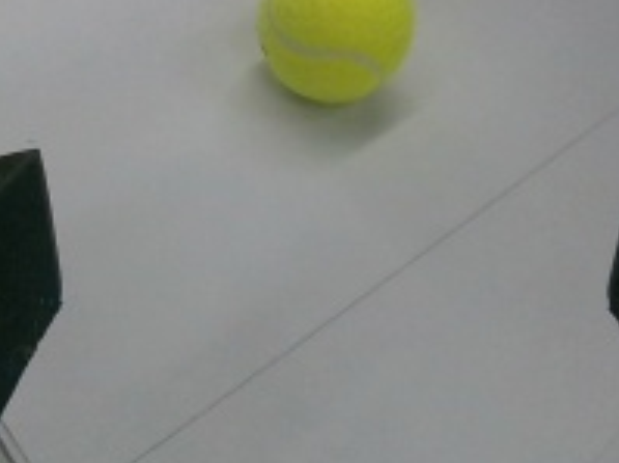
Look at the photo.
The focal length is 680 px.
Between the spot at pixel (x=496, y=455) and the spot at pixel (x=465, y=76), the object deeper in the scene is the spot at pixel (x=465, y=76).
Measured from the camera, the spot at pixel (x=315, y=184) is 27.8cm away.
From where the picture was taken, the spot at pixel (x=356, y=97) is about 29.2cm away.
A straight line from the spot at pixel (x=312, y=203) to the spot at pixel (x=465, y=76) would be 12.3cm long.
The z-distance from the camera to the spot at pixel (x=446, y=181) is 29.2cm.
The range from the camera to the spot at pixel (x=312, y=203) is 27.1cm.
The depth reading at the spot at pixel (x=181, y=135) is 28.3cm.
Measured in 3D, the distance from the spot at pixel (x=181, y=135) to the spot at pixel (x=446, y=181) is 11.4cm.
